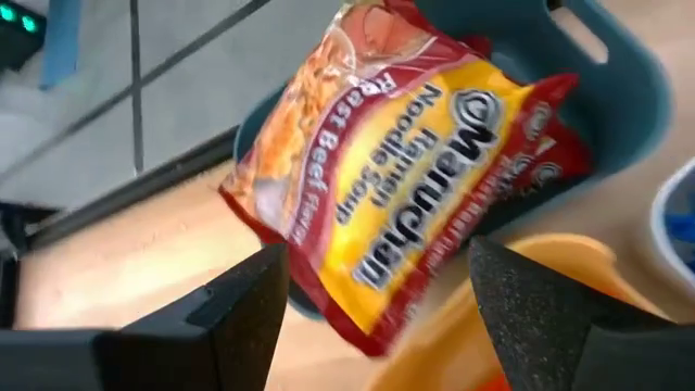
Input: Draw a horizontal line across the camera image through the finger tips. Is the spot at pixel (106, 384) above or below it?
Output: The spot at pixel (106, 384) appears below the finger tips in the camera image.
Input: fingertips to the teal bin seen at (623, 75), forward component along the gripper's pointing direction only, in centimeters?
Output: 6.7 cm.
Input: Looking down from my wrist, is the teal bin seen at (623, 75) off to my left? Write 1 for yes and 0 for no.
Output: 0
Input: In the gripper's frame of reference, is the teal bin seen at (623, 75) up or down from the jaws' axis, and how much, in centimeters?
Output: Move 5.2 cm up.
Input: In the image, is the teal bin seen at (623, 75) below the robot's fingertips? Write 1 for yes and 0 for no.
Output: 0.
